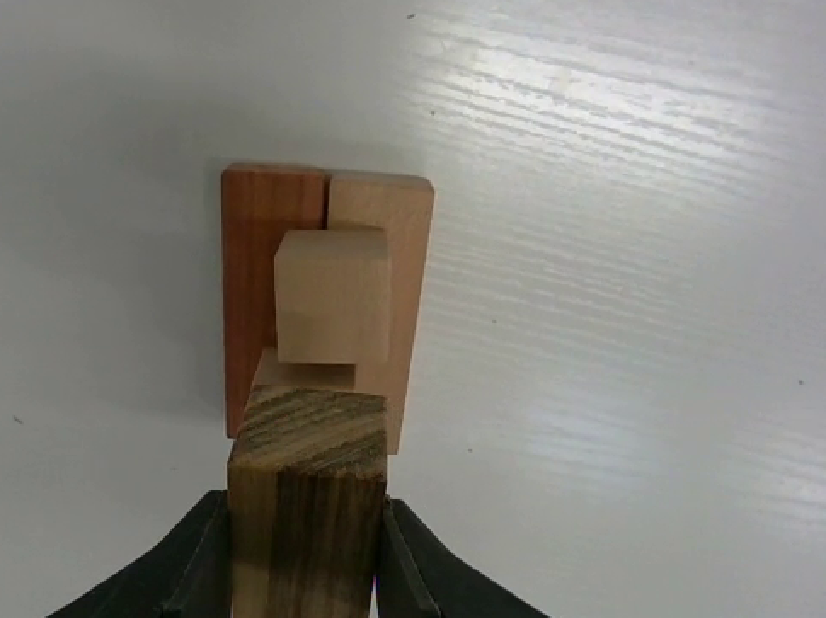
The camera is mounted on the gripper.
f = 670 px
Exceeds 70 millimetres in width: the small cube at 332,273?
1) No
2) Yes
1
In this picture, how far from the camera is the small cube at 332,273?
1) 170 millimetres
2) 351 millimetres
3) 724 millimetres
1
